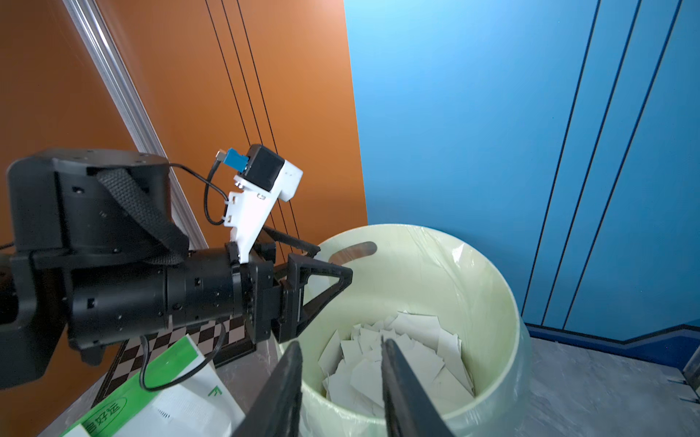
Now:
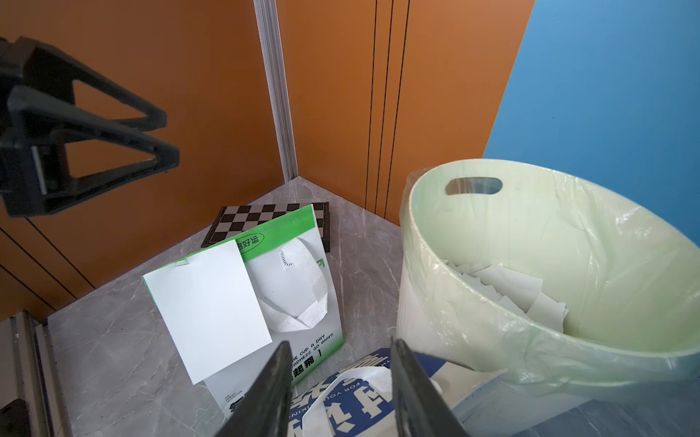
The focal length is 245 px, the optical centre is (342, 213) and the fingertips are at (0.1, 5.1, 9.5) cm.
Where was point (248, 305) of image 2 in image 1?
out of view
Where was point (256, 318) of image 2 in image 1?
out of view
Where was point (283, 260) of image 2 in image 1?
[161, 414]
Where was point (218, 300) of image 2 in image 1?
out of view
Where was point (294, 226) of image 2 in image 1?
[168, 368]
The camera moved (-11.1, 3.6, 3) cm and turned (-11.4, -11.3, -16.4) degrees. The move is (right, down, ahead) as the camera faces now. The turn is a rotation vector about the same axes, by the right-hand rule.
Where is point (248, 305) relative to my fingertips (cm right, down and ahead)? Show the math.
In image 1: out of view, so can't triangulate
Estimated depth ≈ 28.7 cm
Right of the camera ≈ -11.0 cm
Down from the camera ≈ 10.1 cm
From the fingertips = (right, down, depth) - fingertips = (-11.0, 10.1, 28.7) - (0.1, 5.1, 9.5) = (-11.1, 5.0, 19.2) cm
Between the fingers? no
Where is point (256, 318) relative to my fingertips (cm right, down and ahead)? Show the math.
In image 1: out of view, so can't triangulate
Estimated depth ≈ 29.1 cm
Right of the camera ≈ -10.3 cm
Down from the camera ≈ 11.7 cm
From the fingertips = (right, down, depth) - fingertips = (-10.3, 11.7, 29.1) - (0.1, 5.1, 9.5) = (-10.4, 6.6, 19.6) cm
Between the fingers? no
